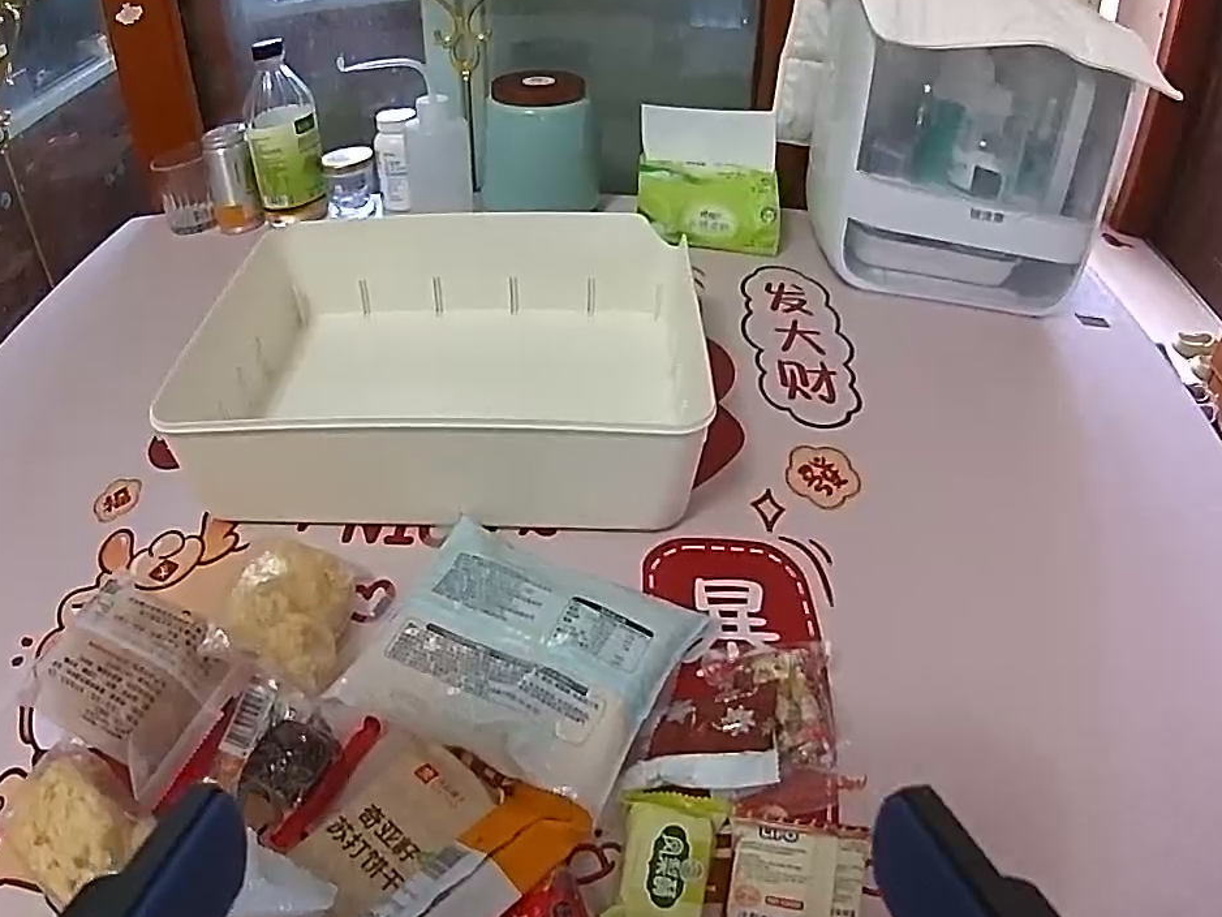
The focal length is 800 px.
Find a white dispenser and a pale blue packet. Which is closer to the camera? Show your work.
White dispenser: pixel (958, 100), depth ≈ 49.6 cm
Pale blue packet: pixel (516, 659), depth ≈ 36.6 cm
Compare the depths: 36.6 < 49.6
Closer: pale blue packet
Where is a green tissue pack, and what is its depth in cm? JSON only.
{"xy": [704, 177], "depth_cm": 64.1}
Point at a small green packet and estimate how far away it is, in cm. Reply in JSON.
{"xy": [668, 853], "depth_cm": 32.0}
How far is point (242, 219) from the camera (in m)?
0.727
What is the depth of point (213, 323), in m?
0.468
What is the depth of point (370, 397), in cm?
54.0
